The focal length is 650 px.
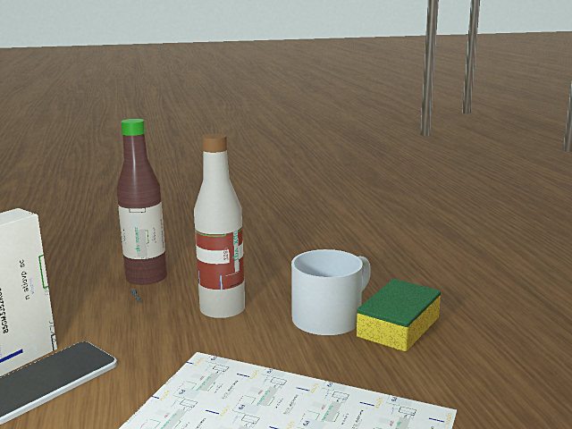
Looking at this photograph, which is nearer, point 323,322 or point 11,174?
point 323,322

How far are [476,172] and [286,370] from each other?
0.906 metres

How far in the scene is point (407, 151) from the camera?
166.0 centimetres

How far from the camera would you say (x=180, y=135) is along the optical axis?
6.132 feet

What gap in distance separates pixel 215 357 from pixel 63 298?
0.273 metres

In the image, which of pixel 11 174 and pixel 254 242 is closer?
pixel 254 242

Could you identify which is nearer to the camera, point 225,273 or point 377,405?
point 377,405

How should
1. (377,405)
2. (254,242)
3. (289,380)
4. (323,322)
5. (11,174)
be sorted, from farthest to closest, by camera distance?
(11,174)
(254,242)
(323,322)
(289,380)
(377,405)

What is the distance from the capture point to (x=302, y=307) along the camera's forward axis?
2.608 ft

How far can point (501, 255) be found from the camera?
102.0cm

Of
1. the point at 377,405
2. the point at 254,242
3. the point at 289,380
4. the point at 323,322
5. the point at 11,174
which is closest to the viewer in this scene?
the point at 377,405

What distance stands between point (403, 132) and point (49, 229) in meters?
1.074

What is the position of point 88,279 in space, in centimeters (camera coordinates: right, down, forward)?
(-28.8, 9.5, 95.3)

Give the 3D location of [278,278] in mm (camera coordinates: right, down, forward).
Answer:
(-11, 93, 948)

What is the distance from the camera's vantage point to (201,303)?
84.6 centimetres

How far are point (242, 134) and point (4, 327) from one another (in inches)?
48.39

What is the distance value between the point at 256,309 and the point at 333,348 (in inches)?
5.36

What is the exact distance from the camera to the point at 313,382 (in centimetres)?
69.9

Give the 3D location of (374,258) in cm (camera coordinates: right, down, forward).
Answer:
(13.7, 6.9, 101.3)

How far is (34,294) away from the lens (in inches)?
28.70

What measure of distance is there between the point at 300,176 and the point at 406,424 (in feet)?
2.871

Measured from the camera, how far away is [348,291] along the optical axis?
2.562 feet

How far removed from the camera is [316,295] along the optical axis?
2.551 feet
